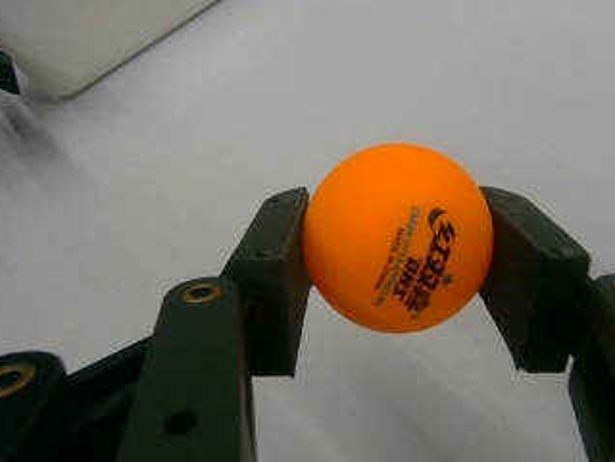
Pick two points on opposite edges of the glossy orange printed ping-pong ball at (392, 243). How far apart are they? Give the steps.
Real size ≈ 4.1 cm
Opposite edges: (331, 305), (464, 171)
Size in the image = √((464 - 331)² + (305 - 171)²) = 189 px
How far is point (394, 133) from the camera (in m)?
0.230
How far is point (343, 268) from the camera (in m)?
0.086
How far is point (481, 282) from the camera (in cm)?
9.2
